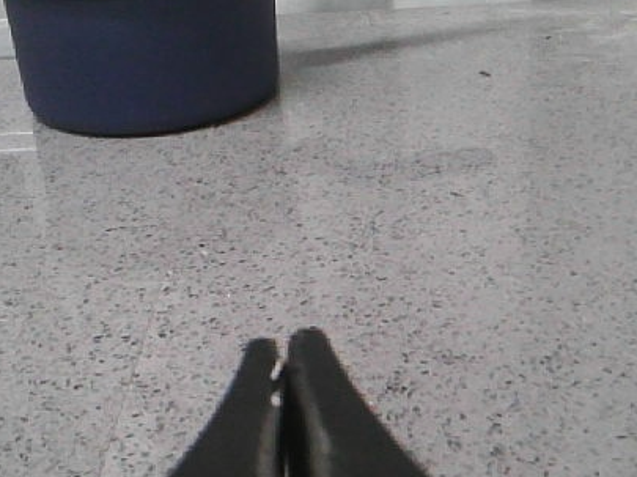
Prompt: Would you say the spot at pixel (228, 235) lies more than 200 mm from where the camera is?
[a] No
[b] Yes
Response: b

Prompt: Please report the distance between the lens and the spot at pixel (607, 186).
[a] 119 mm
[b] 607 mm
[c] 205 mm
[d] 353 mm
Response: d

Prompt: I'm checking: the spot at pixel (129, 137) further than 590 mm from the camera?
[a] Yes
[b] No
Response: b

